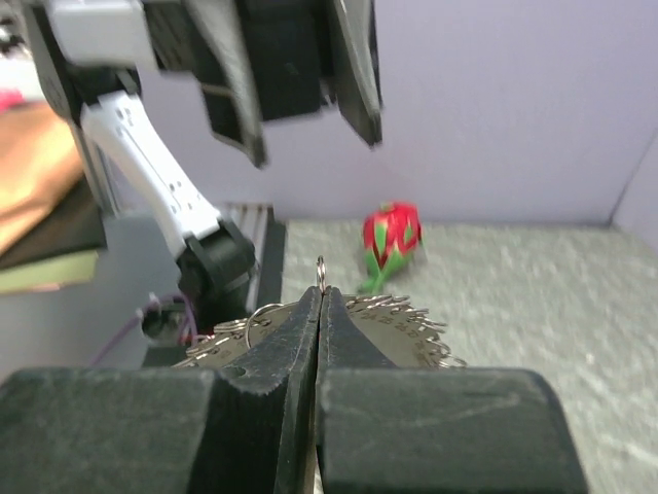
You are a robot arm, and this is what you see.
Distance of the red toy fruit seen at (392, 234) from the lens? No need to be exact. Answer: approx. 64 centimetres
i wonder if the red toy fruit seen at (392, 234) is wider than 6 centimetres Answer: yes
